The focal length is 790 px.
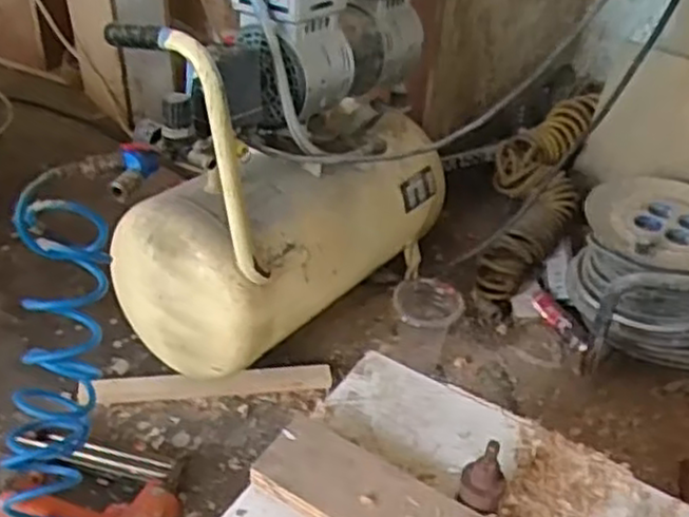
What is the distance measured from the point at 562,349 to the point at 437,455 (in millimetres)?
463

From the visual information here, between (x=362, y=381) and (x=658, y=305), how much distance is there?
18.64 inches

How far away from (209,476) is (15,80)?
99.2 cm

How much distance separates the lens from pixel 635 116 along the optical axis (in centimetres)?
121.2

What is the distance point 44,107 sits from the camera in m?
1.555

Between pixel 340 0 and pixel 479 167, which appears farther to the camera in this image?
pixel 479 167

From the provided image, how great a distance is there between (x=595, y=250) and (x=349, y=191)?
353 mm

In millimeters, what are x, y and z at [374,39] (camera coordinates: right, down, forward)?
(37, -272, 983)

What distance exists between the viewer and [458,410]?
0.729 metres

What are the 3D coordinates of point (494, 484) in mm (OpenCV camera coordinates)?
(117, 177, 620)

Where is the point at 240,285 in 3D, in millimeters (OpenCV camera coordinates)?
(-111, 29, 837)

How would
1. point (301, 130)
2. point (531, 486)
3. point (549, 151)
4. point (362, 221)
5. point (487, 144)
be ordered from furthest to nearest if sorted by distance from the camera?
point (487, 144)
point (549, 151)
point (362, 221)
point (301, 130)
point (531, 486)

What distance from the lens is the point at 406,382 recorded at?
75.1 cm

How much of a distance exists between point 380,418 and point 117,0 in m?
0.917

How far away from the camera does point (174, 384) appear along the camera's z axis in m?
1.013

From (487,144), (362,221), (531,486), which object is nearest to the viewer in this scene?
(531,486)

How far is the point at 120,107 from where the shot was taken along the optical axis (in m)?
1.424

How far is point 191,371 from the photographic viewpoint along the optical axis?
92.1 centimetres

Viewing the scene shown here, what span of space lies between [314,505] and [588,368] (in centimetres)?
52.3

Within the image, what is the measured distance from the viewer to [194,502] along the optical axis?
0.885 meters

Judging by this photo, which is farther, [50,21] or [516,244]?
[50,21]

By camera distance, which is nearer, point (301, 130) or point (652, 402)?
point (301, 130)

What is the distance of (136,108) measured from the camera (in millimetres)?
1398
